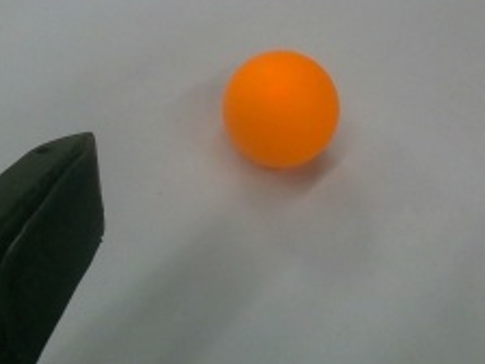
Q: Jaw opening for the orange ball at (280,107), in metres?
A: Roughly 0.038 metres.
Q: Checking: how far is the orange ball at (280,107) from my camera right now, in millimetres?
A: Roughly 147 millimetres.
